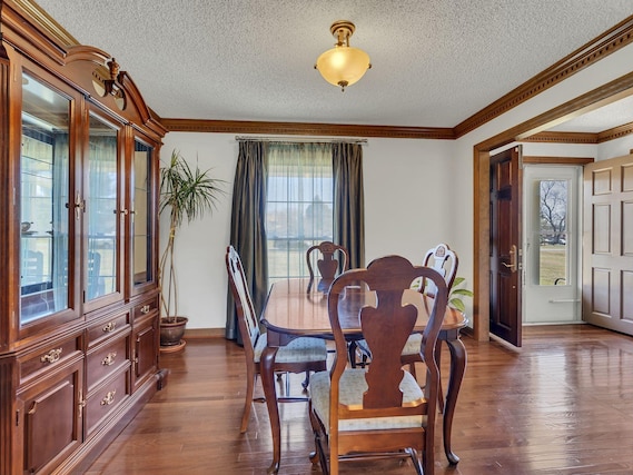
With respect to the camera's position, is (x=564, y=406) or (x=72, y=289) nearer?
(x=72, y=289)

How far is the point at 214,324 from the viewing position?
409 cm

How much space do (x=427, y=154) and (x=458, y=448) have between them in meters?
3.40

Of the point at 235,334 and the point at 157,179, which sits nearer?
the point at 157,179

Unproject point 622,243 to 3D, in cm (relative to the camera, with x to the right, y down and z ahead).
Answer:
(370, 7, 401)

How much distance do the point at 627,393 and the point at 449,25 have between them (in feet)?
10.0

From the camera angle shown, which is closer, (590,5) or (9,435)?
(9,435)

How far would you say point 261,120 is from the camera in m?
4.02

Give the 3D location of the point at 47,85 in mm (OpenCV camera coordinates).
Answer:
(-1236, -701, 1572)

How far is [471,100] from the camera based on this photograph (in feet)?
11.1

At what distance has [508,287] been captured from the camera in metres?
3.65

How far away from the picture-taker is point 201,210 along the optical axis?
4.06 metres

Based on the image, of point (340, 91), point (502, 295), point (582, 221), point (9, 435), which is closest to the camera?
point (9, 435)

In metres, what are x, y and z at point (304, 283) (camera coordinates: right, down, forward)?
(-0.11, 0.42, 3.14)

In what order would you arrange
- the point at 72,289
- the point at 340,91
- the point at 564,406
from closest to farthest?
the point at 72,289
the point at 564,406
the point at 340,91

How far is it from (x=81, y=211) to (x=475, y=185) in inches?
149

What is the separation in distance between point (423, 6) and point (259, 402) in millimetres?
2743

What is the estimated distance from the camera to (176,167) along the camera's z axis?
3956 mm

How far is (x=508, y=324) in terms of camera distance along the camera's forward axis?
144 inches

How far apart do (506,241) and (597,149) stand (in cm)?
223

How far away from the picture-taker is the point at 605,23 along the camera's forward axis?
6.88ft

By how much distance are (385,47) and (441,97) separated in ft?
3.88

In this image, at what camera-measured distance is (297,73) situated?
9.27ft
